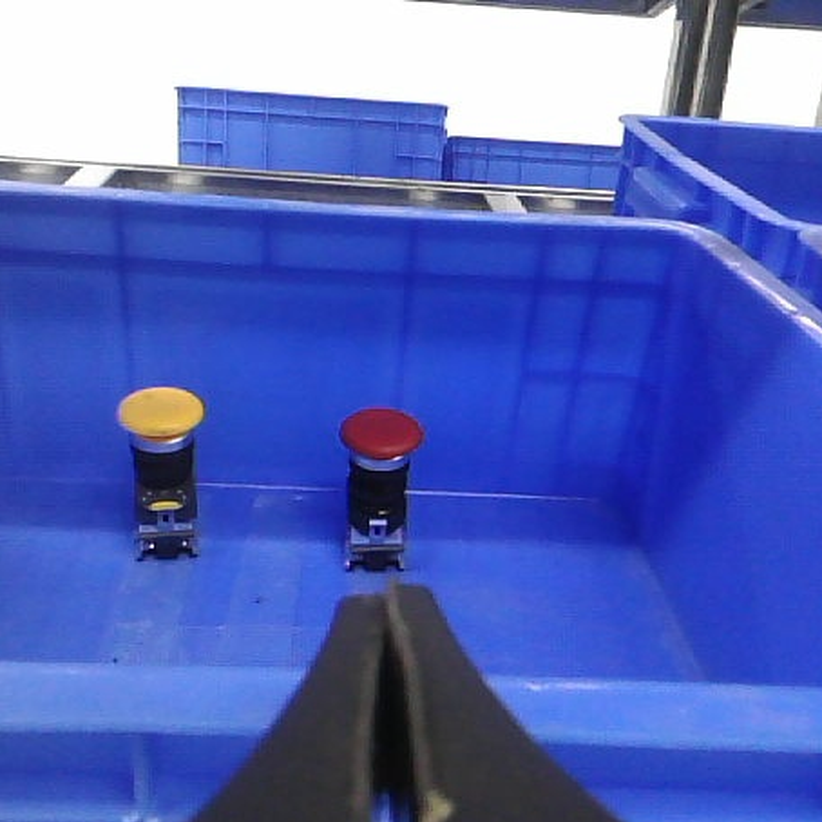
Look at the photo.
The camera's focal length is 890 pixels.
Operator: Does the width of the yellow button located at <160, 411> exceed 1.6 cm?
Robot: Yes.
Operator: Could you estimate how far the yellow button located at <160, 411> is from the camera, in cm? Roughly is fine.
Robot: 41 cm.
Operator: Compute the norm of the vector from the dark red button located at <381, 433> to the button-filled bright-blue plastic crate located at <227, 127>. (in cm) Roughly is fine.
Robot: 111 cm.
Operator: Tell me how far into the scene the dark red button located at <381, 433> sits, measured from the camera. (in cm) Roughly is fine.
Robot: 41 cm.
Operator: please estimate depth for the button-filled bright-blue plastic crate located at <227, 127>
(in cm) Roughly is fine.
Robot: 139 cm.
